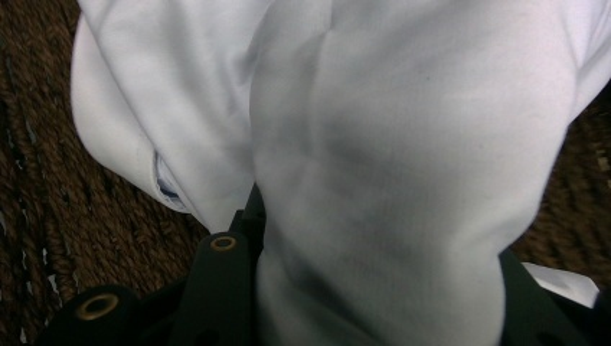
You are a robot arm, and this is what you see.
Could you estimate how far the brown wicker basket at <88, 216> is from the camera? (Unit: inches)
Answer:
I'd estimate 5.6in.
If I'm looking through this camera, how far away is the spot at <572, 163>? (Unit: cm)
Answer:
14.9cm, roughly.
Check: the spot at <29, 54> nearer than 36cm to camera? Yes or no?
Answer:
Yes.
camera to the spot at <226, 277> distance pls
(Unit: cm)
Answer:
The depth is 6.7cm.
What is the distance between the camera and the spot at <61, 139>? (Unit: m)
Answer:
Somewhere near 0.143m.
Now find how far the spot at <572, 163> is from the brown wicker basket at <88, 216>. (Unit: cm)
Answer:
About 22.8cm.
